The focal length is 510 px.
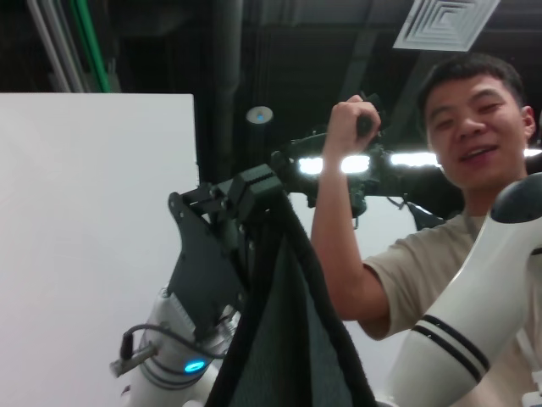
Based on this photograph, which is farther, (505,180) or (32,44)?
(32,44)

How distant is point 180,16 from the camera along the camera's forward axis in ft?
9.195

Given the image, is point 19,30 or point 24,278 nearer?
point 24,278

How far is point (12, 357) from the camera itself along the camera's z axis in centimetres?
77.7

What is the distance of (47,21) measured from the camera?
2544 mm

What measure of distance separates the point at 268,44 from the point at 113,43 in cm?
92.6

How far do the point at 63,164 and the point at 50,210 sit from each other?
0.093m

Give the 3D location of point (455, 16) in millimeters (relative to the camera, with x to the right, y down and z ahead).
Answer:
(1006, -1005, 2761)

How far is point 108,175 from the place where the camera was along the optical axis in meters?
0.937

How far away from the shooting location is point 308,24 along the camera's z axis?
302.7 centimetres

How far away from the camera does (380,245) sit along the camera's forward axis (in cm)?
140.0

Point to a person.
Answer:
[457, 170]

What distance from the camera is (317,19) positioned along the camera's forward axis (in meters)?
2.990

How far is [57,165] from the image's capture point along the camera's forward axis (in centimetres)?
93.5

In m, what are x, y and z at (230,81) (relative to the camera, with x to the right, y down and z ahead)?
(-0.212, -0.763, 3.171)

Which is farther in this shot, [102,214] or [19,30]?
[19,30]

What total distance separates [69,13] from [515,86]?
2.369 m

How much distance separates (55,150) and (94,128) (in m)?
0.081
